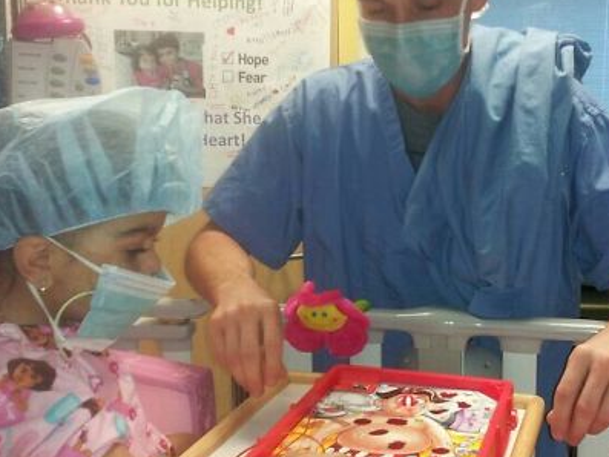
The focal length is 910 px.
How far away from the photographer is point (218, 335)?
52.7 inches

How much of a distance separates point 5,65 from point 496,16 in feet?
11.1

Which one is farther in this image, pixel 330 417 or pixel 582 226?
pixel 582 226

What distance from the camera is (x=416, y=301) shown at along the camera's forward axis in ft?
5.51

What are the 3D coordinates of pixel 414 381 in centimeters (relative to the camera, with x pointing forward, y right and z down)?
(135, 17, 23)

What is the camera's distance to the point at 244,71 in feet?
8.34

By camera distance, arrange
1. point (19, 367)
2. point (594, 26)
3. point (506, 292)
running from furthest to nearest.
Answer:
point (594, 26) → point (506, 292) → point (19, 367)

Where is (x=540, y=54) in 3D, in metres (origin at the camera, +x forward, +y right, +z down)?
(1.62, 0.42, -0.31)

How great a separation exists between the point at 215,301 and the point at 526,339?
0.51 meters

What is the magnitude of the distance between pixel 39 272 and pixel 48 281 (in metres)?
0.02

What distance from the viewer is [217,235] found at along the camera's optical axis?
1687mm

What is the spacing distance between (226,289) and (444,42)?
56cm

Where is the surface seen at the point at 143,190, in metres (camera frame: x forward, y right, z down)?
(1.11, -0.19, -0.04)

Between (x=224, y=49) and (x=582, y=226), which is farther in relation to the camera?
(x=224, y=49)

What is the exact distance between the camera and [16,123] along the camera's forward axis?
1091mm

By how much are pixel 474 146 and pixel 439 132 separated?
67mm

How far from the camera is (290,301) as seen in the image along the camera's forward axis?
139 centimetres

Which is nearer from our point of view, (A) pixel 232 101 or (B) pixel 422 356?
(B) pixel 422 356

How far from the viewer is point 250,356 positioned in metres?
1.30

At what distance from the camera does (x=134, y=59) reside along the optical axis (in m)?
2.43

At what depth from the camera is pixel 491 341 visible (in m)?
1.62

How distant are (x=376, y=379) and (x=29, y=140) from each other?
614 millimetres

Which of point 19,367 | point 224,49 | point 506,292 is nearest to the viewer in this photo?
point 19,367
